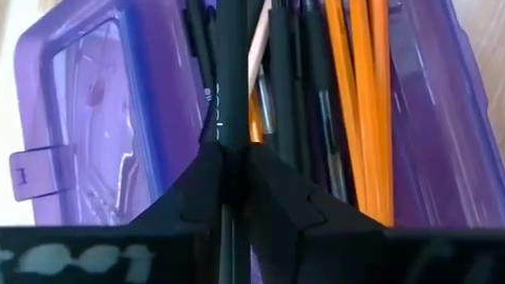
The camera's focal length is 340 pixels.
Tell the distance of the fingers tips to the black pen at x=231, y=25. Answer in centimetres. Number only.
4.3

